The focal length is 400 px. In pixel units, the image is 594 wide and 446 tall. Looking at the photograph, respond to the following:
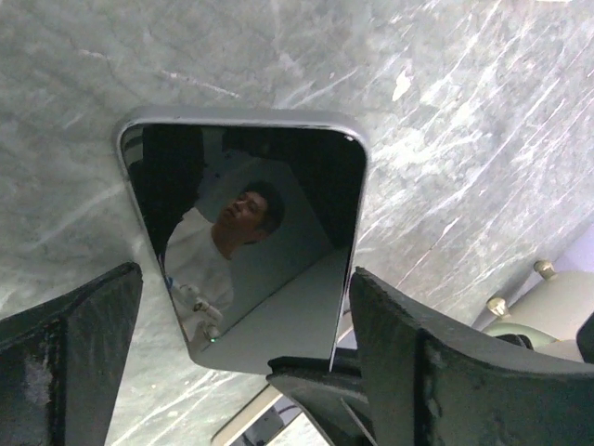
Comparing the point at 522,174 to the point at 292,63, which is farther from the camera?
the point at 522,174

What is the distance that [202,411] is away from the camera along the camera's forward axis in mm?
256

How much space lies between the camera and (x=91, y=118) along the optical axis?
105mm

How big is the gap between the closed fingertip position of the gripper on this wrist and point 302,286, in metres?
0.025

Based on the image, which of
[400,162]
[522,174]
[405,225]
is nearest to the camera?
[400,162]

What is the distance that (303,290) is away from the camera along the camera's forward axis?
16.1cm

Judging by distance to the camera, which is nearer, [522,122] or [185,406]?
[185,406]

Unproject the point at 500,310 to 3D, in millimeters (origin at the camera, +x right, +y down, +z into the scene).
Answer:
(304, 132, 627)

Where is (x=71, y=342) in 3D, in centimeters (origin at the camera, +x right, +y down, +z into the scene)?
(-5.3, 2.8, 9.0)

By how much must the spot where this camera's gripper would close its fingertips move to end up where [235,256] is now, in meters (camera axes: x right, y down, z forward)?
(-0.003, -0.006, -0.001)

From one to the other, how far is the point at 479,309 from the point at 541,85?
433 mm

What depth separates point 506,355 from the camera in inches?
2.95

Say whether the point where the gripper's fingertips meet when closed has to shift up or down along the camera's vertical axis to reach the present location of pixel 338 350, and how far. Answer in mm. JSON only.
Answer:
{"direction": "down", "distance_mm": 47}

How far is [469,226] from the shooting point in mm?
362

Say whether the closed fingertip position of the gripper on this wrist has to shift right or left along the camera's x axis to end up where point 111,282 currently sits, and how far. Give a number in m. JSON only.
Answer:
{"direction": "left", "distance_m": 0.036}

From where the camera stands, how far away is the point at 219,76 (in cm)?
12.3

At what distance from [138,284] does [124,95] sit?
0.223 feet

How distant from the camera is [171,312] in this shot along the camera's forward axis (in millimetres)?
177

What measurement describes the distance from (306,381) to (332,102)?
0.129m

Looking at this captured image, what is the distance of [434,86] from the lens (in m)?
0.202

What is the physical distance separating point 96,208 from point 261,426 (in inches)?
9.93

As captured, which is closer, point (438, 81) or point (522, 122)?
point (438, 81)

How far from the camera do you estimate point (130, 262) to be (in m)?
0.144

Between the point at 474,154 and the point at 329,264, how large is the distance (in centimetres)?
17.8

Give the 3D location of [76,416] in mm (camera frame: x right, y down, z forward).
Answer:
(-54, 47, 92)

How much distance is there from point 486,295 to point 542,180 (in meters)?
0.235

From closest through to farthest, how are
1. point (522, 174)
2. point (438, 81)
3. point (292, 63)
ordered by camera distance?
point (292, 63) < point (438, 81) < point (522, 174)
